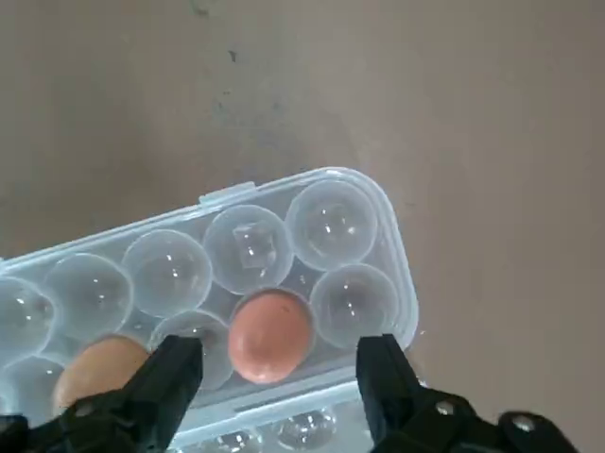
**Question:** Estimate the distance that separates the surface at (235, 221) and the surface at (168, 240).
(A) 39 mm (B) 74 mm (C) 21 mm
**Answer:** (A) 39 mm

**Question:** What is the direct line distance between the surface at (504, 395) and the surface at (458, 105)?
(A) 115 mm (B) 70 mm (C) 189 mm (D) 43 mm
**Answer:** (C) 189 mm

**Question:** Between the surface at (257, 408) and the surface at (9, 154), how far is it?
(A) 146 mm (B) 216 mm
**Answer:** (B) 216 mm

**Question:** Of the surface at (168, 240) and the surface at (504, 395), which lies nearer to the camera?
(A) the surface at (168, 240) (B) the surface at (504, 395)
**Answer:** (A) the surface at (168, 240)

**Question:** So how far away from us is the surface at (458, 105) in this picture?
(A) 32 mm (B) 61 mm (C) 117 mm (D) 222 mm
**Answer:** (D) 222 mm

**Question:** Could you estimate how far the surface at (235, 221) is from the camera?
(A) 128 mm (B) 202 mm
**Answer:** (B) 202 mm

